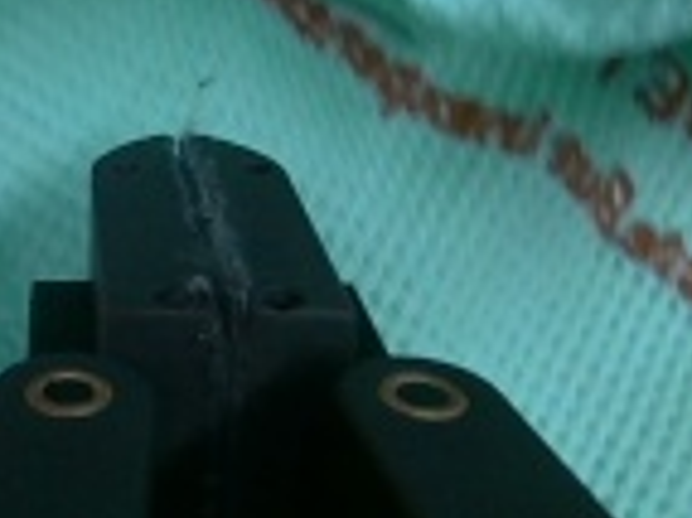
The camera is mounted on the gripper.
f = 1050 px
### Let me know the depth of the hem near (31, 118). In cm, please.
9.6 cm

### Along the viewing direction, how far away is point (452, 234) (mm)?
107 mm

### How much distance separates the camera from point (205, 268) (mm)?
80 mm

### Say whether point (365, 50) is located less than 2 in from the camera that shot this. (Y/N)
N

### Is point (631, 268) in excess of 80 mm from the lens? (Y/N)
Y

